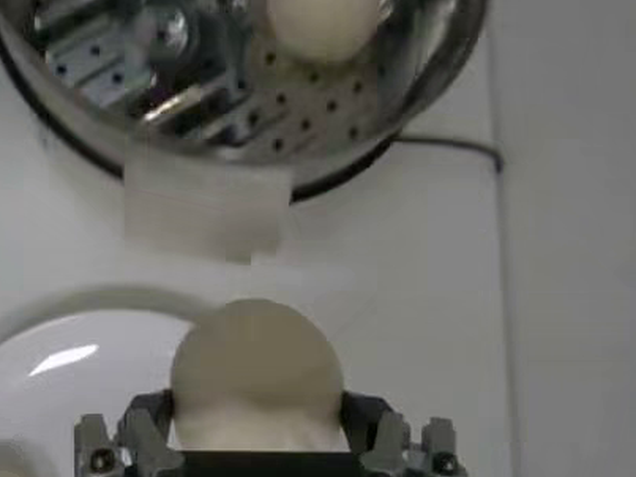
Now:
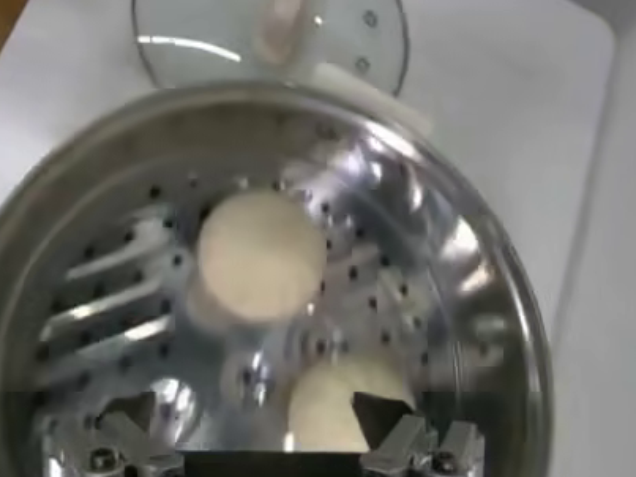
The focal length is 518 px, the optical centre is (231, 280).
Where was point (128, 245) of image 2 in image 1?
out of view
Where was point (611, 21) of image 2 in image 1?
out of view
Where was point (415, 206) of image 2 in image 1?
out of view
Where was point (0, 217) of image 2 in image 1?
out of view
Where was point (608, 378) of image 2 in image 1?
[542, 24]
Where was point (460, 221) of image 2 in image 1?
out of view
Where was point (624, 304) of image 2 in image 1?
out of view
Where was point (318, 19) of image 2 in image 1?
out of view
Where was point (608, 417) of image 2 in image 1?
[550, 50]
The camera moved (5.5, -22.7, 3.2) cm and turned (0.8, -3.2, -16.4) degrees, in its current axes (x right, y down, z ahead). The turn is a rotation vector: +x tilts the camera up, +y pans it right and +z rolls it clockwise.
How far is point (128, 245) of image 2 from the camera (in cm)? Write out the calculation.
Same point in image 1: out of view, so can't triangulate
Depth ≈ 31.1 cm
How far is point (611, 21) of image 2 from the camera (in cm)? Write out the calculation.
Same point in image 1: out of view, so can't triangulate
Depth ≈ 60.6 cm
